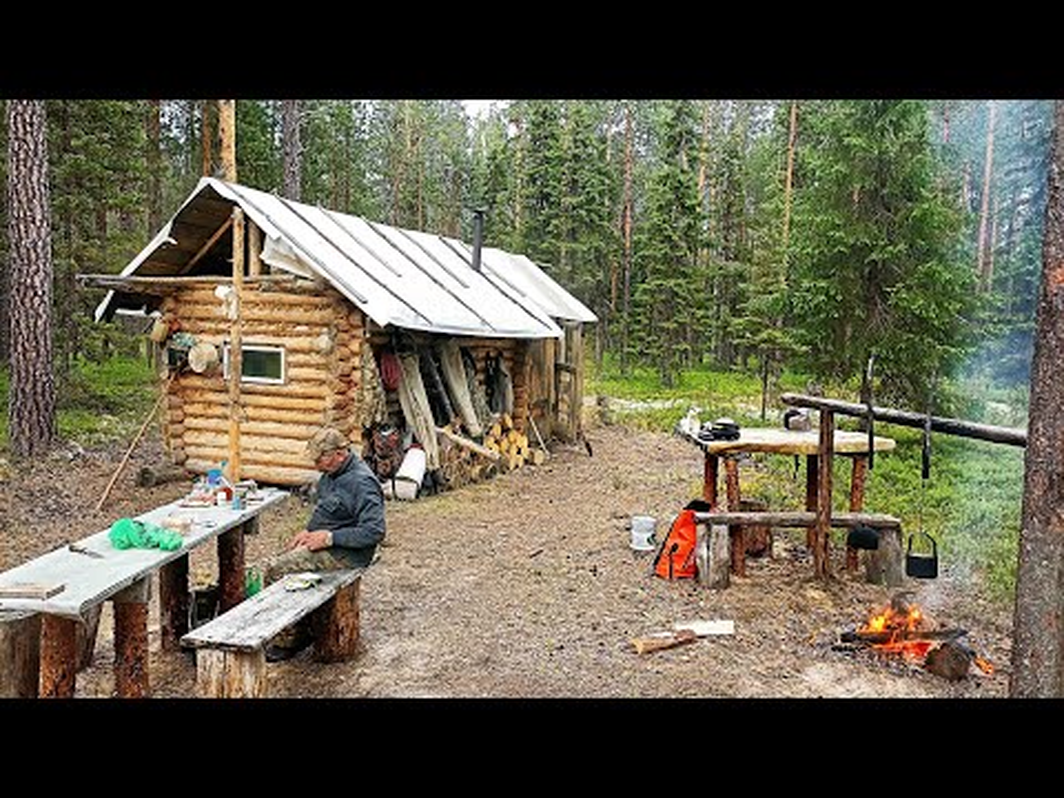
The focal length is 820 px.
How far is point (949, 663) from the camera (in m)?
6.004
